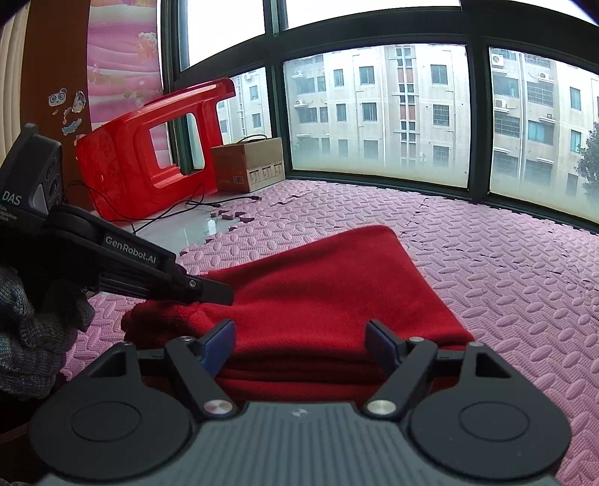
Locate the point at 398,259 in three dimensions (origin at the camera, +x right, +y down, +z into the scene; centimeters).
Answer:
(8.5, 0.0, 22.9)

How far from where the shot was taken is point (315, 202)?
1.894 feet

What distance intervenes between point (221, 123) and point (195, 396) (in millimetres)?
1122

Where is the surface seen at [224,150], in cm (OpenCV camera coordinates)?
(-21.4, -31.4, 74.5)

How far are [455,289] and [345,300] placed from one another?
0.152m

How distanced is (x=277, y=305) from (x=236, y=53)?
98.6 cm

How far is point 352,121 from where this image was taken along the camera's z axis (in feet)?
2.341

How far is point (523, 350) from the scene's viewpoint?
0.174 m

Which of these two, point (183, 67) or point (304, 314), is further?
point (183, 67)

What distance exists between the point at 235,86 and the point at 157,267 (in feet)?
3.225

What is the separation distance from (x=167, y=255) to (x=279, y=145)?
75.0 cm

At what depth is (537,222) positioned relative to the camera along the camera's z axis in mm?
423

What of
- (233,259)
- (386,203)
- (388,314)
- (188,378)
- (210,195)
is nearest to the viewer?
(188,378)

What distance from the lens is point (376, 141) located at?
0.700m

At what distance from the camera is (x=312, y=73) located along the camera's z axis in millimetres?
705

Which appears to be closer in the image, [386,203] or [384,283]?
[384,283]

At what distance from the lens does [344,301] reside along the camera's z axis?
0.660ft

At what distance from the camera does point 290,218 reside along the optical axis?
20.11 inches

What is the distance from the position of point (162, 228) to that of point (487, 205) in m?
0.738

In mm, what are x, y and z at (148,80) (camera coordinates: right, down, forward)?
(-690, -821, 946)

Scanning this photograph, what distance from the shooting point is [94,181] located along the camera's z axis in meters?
0.622

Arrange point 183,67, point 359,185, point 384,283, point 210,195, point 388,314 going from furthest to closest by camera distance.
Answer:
point 183,67 > point 210,195 > point 359,185 > point 384,283 > point 388,314

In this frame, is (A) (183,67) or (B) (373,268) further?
(A) (183,67)
